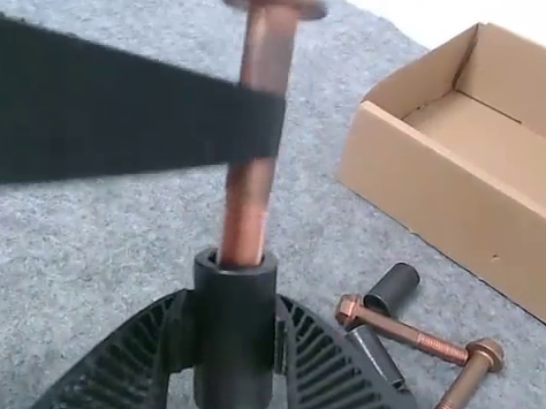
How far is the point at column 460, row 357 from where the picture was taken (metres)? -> approx. 0.286 metres
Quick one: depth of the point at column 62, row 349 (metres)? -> approx. 0.260 metres
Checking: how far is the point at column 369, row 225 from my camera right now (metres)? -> approx. 0.350 metres
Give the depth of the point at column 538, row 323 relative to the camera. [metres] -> approx. 0.319 metres
